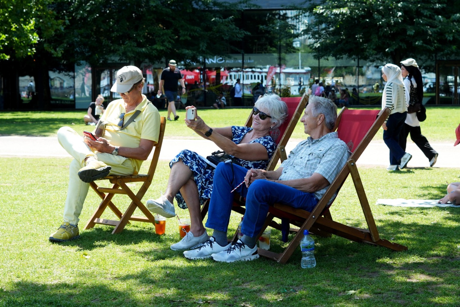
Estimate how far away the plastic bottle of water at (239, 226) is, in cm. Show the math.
Edge pixels: (241, 217), (240, 238)
Real size ≈ 17.2 cm
Apparent size = √((241 - 240)² + (238 - 217)²) = 21 px
Focal length ≈ 550 px
Distance = focal length · real size / apparent size = 550 · 17.2 / 21 = 450.5 cm
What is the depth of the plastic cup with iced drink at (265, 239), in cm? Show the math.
Edge pixels: (266, 228), (265, 249)
Real size ≈ 17.7 cm
Apparent size = √((266 - 265)² + (249 - 228)²) = 21 px
Distance = focal length · real size / apparent size = 550 · 17.7 / 21 = 463.6 cm
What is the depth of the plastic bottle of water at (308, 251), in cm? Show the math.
Edge pixels: (306, 229), (308, 268)
Real size ≈ 28.5 cm
Apparent size = √((308 - 306)² + (268 - 229)²) = 39 px
Distance = focal length · real size / apparent size = 550 · 28.5 / 39 = 401.9 cm
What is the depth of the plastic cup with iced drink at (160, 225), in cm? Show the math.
Edge pixels: (159, 214), (159, 234)
Real size ≈ 18.9 cm
Apparent size = 234 - 214 = 20 px
Distance = focal length · real size / apparent size = 550 · 18.9 / 20 = 519.8 cm
